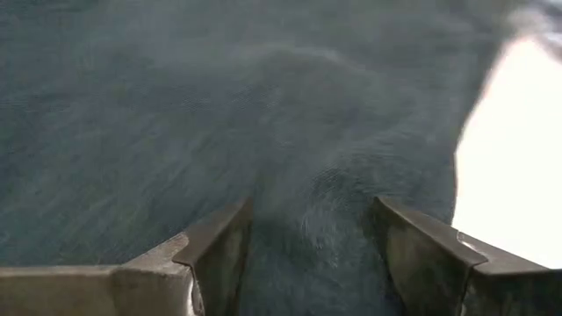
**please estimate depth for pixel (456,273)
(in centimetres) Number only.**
6.1

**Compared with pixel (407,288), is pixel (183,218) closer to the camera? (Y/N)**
N.

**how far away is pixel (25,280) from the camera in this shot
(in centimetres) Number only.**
3.6

